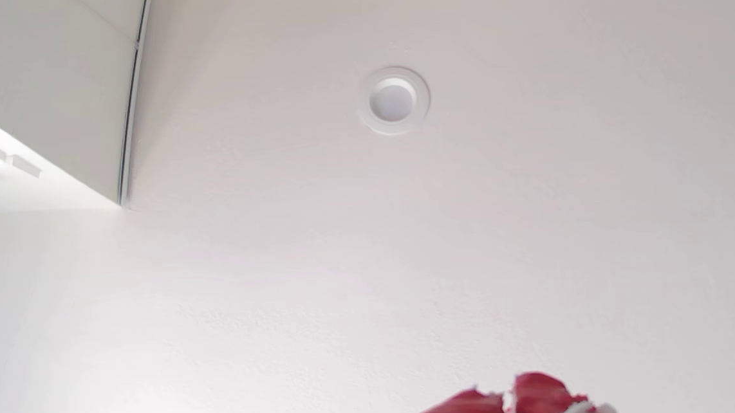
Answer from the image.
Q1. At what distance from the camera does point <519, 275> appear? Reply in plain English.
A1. Estimated at 5.0 ft.

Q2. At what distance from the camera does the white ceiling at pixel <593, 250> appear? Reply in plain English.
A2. Estimated at 4.9 ft.

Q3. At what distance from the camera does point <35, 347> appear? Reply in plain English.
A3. Estimated at 5.4 ft.

